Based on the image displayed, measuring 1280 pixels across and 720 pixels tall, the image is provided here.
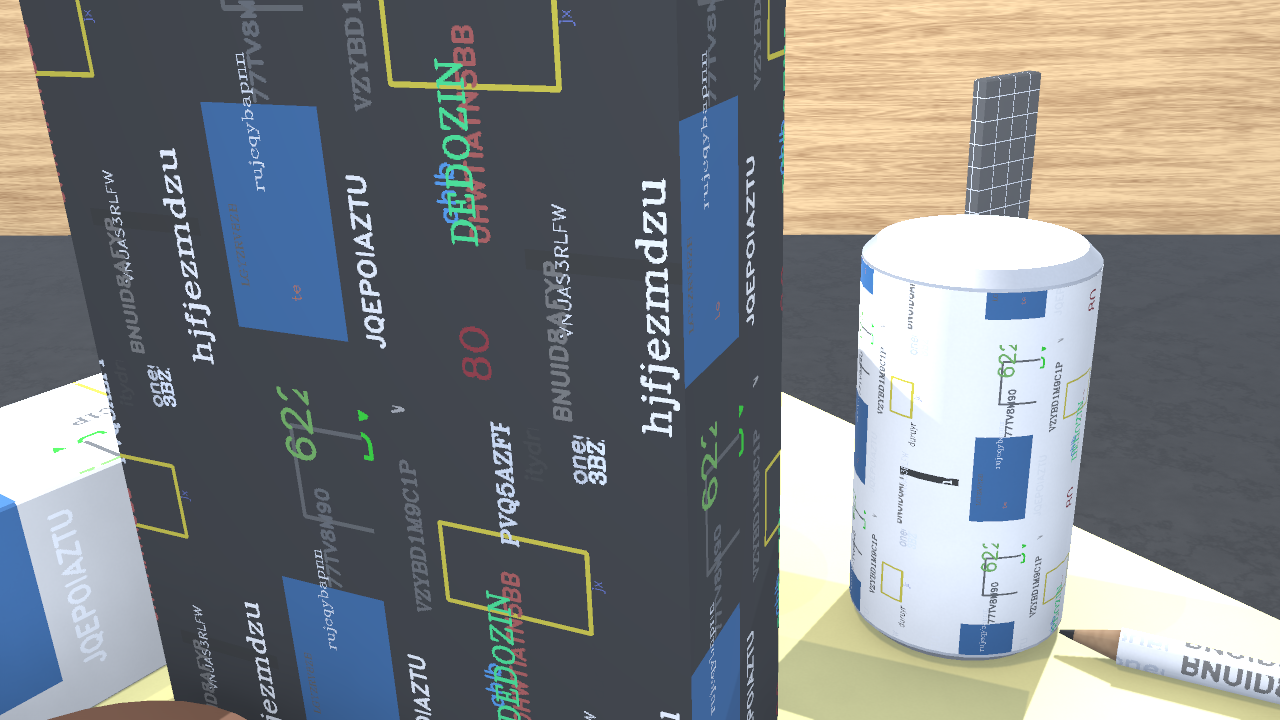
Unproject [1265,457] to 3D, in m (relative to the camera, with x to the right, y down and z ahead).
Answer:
(1.139, 0.178, 2.084)

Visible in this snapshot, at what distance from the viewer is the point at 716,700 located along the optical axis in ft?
0.84

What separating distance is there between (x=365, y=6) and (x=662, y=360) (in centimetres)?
8.7

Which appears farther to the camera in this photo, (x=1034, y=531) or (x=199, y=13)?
(x=1034, y=531)

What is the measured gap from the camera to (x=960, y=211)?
3.52 meters

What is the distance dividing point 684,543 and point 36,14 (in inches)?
7.12

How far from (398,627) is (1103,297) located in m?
2.96

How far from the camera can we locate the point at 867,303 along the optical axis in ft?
1.07

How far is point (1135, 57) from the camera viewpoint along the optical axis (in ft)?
10.80

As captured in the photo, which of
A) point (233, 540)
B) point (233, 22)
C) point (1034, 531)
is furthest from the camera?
point (1034, 531)

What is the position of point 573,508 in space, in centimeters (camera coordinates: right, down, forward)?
(-1.4, 3.1, 23.6)

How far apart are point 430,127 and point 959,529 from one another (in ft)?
0.63

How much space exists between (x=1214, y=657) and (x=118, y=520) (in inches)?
12.42

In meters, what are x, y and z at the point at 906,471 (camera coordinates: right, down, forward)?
(0.076, 0.032, 0.325)

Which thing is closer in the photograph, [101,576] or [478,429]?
[478,429]

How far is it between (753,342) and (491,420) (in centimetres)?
5.9

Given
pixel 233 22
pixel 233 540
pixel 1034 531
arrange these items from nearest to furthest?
pixel 233 22 → pixel 233 540 → pixel 1034 531

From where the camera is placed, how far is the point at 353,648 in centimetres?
27.9

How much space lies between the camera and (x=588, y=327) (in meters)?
0.22

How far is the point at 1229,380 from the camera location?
241.6cm

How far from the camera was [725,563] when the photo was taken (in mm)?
250

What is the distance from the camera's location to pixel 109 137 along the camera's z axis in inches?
9.98
